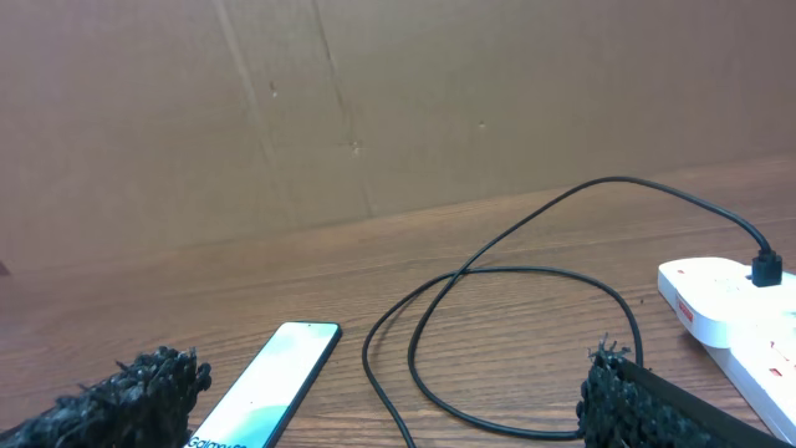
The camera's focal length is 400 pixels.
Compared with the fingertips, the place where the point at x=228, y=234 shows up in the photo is higher.
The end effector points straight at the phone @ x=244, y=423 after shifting 0.12 m to the left and 0.21 m down.
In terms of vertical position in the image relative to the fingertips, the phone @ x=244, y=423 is further down.
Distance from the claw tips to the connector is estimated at 0.29 m.
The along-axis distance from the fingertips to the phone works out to 0.16 m.
